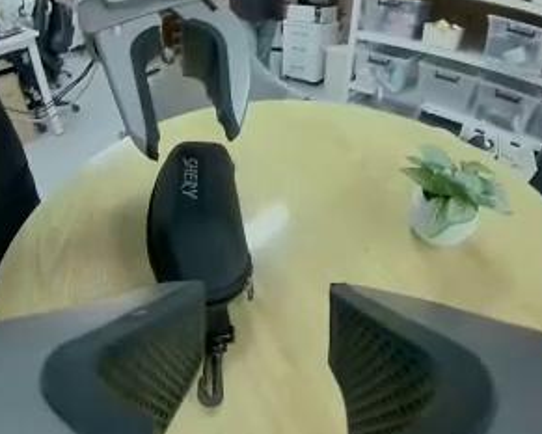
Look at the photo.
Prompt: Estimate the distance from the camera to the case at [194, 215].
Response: around 19.6 centimetres

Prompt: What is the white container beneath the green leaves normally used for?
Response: Holding a plant.

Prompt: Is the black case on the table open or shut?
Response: The black case is shut.

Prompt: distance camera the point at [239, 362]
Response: around 18.4 centimetres

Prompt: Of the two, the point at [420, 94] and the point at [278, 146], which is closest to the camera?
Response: the point at [278, 146]

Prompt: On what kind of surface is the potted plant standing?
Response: The potted plant is standing on a rounded, light yellowish table.

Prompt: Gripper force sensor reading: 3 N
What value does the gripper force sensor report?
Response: The gripper force sensor reports 3 N.

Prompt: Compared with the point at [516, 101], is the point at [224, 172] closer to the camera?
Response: yep

